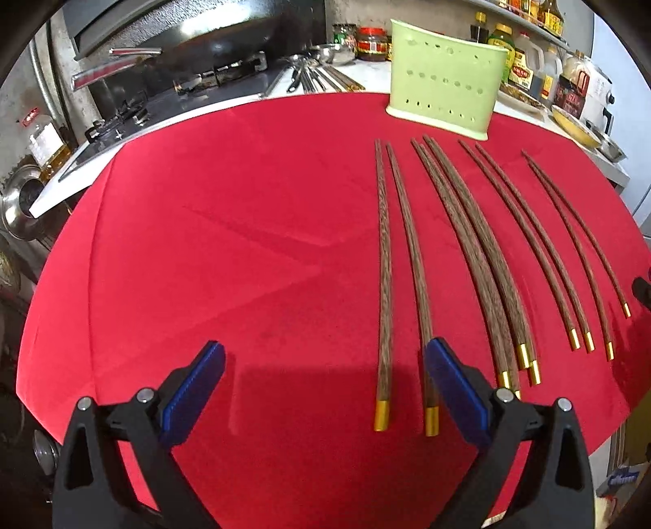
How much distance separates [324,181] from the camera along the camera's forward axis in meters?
0.199

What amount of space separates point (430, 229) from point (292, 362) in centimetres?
12.9

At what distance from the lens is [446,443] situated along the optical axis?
0.096 m

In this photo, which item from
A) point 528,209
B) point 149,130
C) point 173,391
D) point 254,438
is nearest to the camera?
point 173,391

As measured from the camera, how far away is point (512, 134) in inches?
10.32

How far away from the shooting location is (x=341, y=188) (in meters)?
0.193

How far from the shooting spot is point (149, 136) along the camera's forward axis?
0.326 meters

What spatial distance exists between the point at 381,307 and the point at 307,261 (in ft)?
0.179

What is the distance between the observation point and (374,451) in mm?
99

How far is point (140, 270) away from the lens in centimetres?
16.5

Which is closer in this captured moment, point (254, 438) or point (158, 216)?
point (254, 438)

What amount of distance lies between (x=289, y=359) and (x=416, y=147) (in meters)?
0.228

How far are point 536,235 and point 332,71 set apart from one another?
537 millimetres

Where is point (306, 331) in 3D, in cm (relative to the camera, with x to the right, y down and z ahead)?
(-1.0, 3.2, 13.5)

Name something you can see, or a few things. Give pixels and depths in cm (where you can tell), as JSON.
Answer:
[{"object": "stove", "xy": [121, 114]}, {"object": "dark pan", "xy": [212, 36]}, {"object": "big red cloth", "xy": [243, 243], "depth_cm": 17.0}]

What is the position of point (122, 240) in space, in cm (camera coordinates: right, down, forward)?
(-19.9, -3.3, 18.6)

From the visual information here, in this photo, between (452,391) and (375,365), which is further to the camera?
(375,365)

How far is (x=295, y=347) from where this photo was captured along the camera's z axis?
13.0cm
